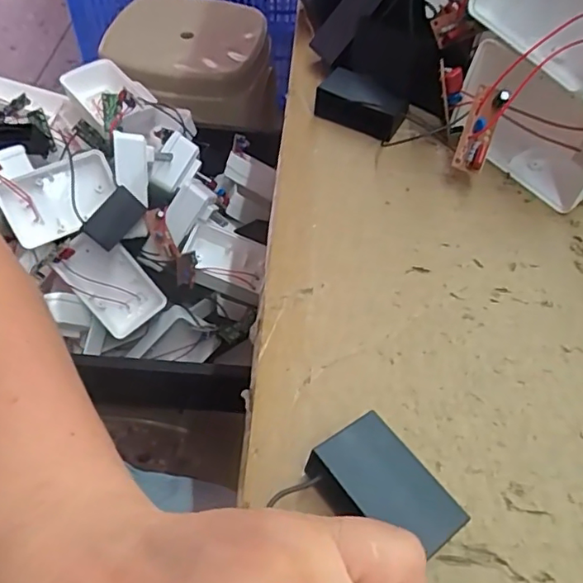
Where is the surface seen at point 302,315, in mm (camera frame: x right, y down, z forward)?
(5, 11, 234)

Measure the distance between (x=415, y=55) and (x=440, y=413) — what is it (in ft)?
0.70

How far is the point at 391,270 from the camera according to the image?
0.827 ft

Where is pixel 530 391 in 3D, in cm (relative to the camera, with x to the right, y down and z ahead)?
(9.8, 4.1, 21.6)

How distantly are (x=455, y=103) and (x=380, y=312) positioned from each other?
144mm

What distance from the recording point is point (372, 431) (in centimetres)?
18.3

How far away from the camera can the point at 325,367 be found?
21.8 centimetres

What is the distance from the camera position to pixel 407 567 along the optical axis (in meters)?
0.12

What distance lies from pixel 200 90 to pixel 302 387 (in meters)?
0.87

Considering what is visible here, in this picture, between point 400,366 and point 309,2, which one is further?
point 309,2

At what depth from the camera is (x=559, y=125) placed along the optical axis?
0.935 feet

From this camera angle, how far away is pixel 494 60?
281 millimetres

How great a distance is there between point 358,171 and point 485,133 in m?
0.07

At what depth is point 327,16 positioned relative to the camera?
0.38 metres

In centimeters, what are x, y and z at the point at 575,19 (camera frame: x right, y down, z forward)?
(13.0, -12.4, 25.1)

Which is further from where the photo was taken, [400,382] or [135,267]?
[135,267]

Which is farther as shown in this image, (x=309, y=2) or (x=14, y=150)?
(x=14, y=150)

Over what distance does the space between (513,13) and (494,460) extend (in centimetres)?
22.6

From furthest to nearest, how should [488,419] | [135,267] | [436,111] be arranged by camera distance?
[135,267] > [436,111] > [488,419]

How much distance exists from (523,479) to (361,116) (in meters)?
0.21

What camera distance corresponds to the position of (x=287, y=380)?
0.702ft

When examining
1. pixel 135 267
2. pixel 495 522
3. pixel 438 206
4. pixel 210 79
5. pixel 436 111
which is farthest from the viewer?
pixel 210 79

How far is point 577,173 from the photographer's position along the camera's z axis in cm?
29.5
